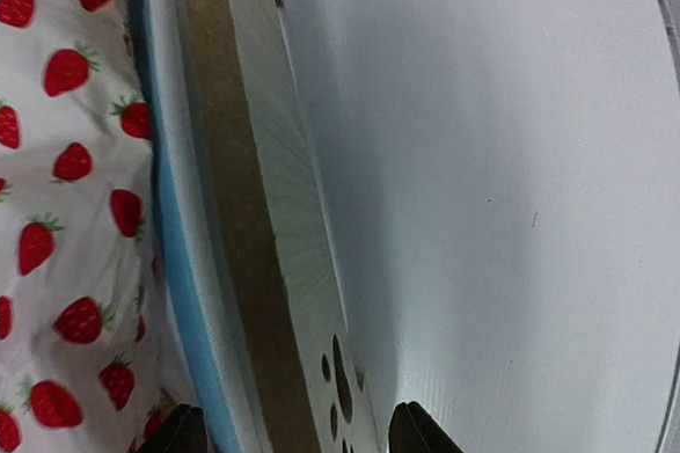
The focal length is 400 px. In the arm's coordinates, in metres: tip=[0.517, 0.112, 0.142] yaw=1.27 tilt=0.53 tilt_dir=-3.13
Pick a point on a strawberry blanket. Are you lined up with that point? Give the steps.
Strawberry blanket: pixel (50, 302)
Where the gripper would land: (341, 317)
Offset right in the picture ≈ -0.083 m
Offset up in the picture ≈ 0.028 m
Picture right, in the arm's axes = (cos(yaw), sin(yaw)) = (cos(1.27), sin(1.27)) = (0.296, 0.955)
Picture up, in the arm's axes = (-sin(yaw), cos(yaw)) = (-0.955, 0.296)
Move = offset right × picture right + offset up × picture up = -0.083 × (0.296, 0.955) + 0.028 × (-0.955, 0.296) = (-0.051, -0.071) m
Goal = tip + move = (0.517, 0.112) + (-0.051, -0.071) = (0.466, 0.041) m
Distance to move = √((-0.051)² + (-0.071)²) = 0.087 m
Lined up (within 0.02 m)? 0.087 ≥ 0.02, so no
